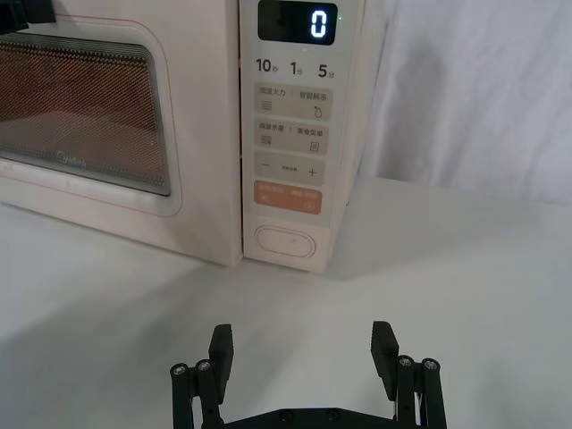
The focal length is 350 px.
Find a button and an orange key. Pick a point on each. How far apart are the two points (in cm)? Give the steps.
Button: pixel (288, 242), depth ≈ 32.0 cm
Orange key: pixel (286, 197), depth ≈ 29.6 cm
Difference across the image ≈ 3.9 cm
Depth difference = 32.0 - 29.6 = 2.4 cm
Distance = √(difference across the image² + depth difference²) = √(3.9² + 2.4²) = 4.6 cm
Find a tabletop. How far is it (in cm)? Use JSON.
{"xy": [465, 269], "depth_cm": 36.7}
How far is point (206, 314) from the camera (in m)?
0.298
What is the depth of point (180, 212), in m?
0.340
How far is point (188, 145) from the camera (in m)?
0.300
